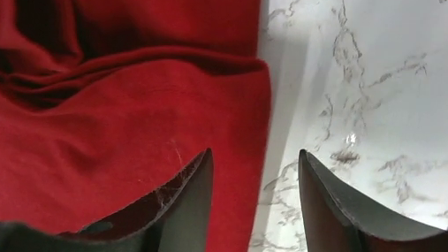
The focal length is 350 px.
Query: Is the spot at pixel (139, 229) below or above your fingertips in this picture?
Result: Below.
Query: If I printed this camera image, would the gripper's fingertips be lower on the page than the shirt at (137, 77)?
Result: Yes.
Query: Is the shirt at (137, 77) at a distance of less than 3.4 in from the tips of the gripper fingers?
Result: Yes.
